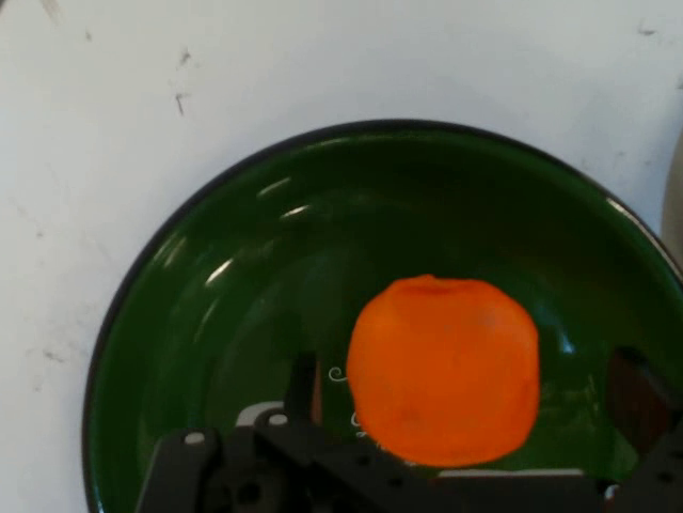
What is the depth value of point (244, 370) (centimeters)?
25.6 centimeters.
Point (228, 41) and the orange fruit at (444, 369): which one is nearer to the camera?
The orange fruit at (444, 369).
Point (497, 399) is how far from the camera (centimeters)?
19.9 centimeters.
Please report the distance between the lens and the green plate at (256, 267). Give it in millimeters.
254 millimeters.
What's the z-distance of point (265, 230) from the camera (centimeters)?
25.0 centimeters.
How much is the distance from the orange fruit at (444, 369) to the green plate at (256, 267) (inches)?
3.5 inches.
